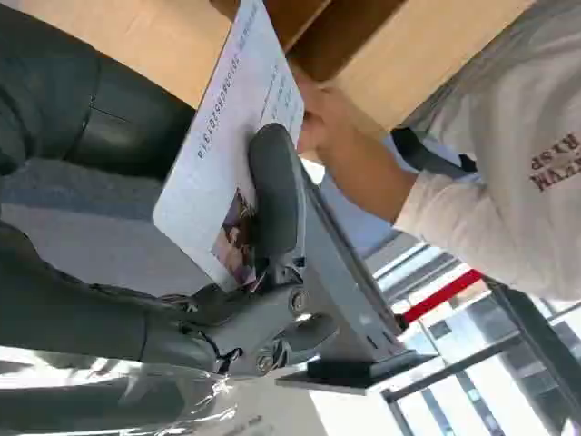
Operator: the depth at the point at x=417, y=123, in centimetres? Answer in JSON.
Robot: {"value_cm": 89.2}
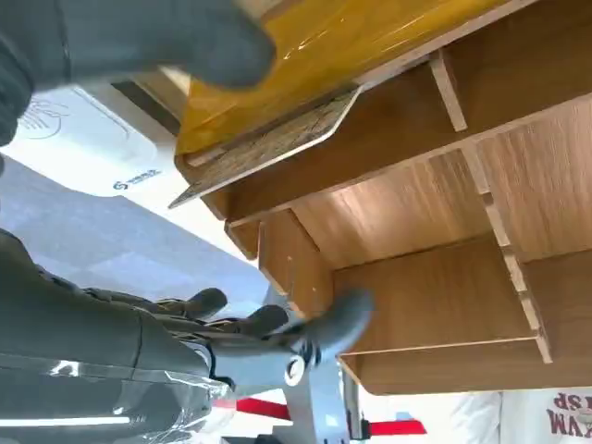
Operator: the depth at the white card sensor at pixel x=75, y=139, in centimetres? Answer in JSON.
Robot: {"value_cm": 21.2}
